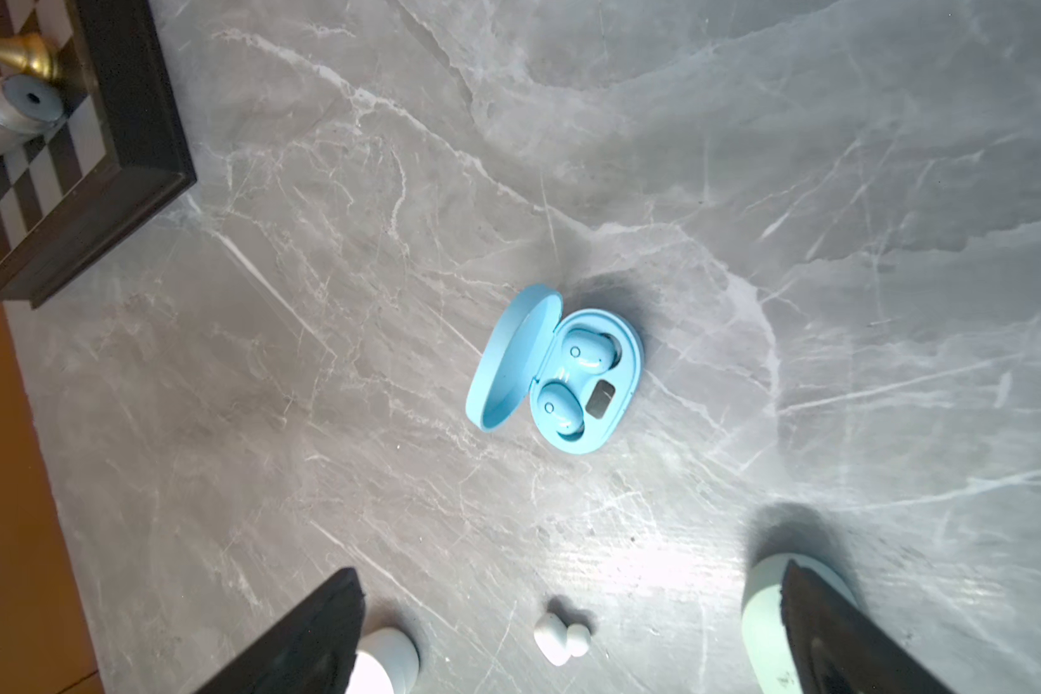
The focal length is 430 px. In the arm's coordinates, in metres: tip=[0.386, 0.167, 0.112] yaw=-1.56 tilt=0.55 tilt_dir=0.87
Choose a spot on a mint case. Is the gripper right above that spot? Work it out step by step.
Mint case: at (762, 608)
Where the gripper would land: (671, 451)
Gap right in the image ≈ 0.039 m
Gap up in the image ≈ -0.040 m
Image right, in the arm's axes = (cos(yaw), sin(yaw)) = (cos(-1.56), sin(-1.56)) = (0.011, -1.000)
Image up, in the arm's axes = (-sin(yaw), cos(yaw)) = (1.000, 0.011)
Move = gap right × image right + gap up × image up = 0.039 × (0.011, -1.000) + (-0.040) × (1.000, 0.011) = (-0.040, -0.039) m
Goal = tip + move = (0.386, 0.167) + (-0.040, -0.039) = (0.346, 0.128) m
Distance to move = √((-0.040)² + (-0.039)²) = 0.056 m
Lined up (within 0.02 m)? 0.056 ≥ 0.02, so no
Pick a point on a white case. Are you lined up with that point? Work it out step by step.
White case: at (387, 669)
Where the gripper would land: (671, 451)
Gap right in the image ≈ -0.150 m
Gap up in the image ≈ -0.136 m
Image right, in the arm's axes = (cos(yaw), sin(yaw)) = (cos(-1.56), sin(-1.56)) = (0.011, -1.000)
Image up, in the arm's axes = (-sin(yaw), cos(yaw)) = (1.000, 0.011)
Move = gap right × image right + gap up × image up = -0.150 × (0.011, -1.000) + (-0.136) × (1.000, 0.011) = (-0.138, 0.149) m
Goal = tip + move = (0.386, 0.167) + (-0.138, 0.149) = (0.248, 0.316) m
Distance to move = √((-0.138)² + 0.149²) = 0.203 m
Lined up (within 0.02 m)? 0.203 ≥ 0.02, so no
